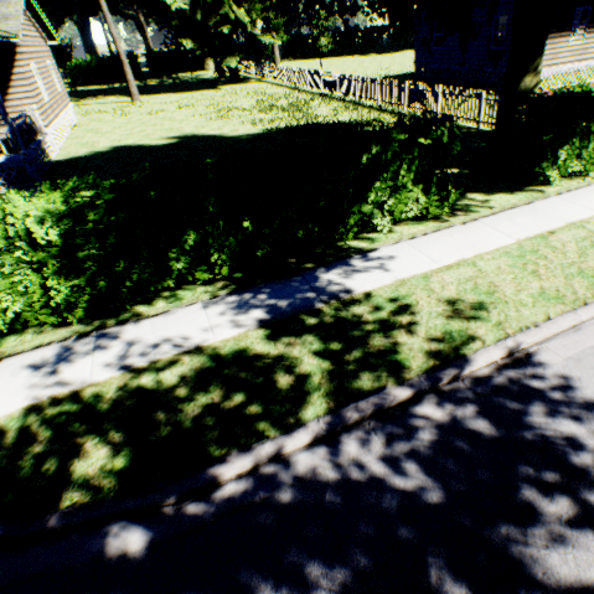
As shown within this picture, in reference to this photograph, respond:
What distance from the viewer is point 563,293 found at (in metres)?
5.81

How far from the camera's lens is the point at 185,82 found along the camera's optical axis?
139 ft

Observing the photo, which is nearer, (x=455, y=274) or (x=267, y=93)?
(x=455, y=274)

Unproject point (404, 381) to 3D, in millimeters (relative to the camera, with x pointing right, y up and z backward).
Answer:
(1333, -1021, -4855)

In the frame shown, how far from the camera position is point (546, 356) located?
5.02m

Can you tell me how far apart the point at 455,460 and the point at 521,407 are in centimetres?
110

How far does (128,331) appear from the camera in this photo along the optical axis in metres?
6.41

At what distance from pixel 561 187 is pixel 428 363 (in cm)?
726

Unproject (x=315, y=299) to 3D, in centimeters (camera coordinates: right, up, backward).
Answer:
(32, -3, -650)

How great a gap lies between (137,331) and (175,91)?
36.3 metres

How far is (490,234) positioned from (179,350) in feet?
19.9

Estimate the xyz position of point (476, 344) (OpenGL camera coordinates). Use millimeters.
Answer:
(2408, -619, -5196)

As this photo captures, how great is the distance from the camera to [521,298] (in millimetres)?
5842

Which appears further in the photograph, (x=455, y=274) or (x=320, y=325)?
(x=455, y=274)

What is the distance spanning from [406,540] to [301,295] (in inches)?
151

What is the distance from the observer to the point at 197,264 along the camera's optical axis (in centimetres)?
724

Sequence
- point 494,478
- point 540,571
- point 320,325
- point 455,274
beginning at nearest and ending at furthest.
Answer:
point 540,571 < point 494,478 < point 320,325 < point 455,274

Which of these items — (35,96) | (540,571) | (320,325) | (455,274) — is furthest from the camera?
(35,96)

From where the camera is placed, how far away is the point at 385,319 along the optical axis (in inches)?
230

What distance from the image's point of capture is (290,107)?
2206 cm

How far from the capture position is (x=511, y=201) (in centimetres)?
889

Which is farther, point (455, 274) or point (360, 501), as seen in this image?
point (455, 274)

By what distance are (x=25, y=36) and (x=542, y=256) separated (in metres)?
23.7
